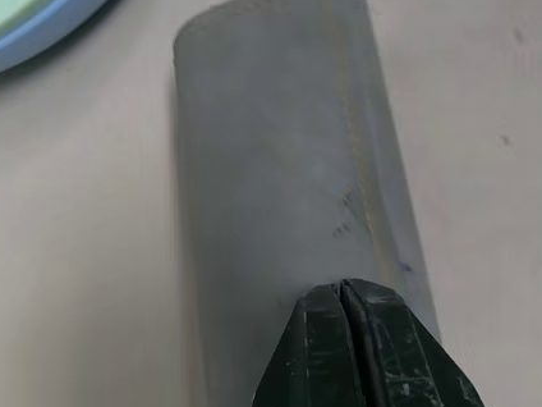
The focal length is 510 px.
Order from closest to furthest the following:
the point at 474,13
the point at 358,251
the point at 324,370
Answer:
the point at 324,370 → the point at 358,251 → the point at 474,13

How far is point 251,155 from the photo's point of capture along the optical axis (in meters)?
0.121

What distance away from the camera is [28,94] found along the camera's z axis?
182 mm

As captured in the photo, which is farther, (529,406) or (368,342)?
(529,406)

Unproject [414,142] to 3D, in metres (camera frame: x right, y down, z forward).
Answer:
(0.037, -0.015, 0.128)

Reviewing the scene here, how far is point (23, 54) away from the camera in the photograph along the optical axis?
7.10 inches

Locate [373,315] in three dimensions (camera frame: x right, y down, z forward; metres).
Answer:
(0.016, 0.017, 0.075)

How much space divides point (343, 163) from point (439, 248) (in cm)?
3.3

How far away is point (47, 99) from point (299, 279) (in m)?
0.121

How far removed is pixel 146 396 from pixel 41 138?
9.4 cm

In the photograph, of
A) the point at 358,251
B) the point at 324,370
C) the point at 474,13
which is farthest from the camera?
the point at 474,13

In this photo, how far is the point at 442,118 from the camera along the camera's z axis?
0.130m

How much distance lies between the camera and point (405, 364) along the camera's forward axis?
0.066m

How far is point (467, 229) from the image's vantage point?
12.1cm

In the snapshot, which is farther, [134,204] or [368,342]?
[134,204]

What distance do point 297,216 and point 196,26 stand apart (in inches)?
2.48

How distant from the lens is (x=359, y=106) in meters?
0.113

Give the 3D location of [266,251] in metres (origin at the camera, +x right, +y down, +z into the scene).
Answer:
(-0.001, 0.011, 0.113)

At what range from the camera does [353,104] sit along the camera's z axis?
11.3 cm

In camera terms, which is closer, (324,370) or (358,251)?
(324,370)

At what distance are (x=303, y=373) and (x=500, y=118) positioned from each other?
3.73 inches

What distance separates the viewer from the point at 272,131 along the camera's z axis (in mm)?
119
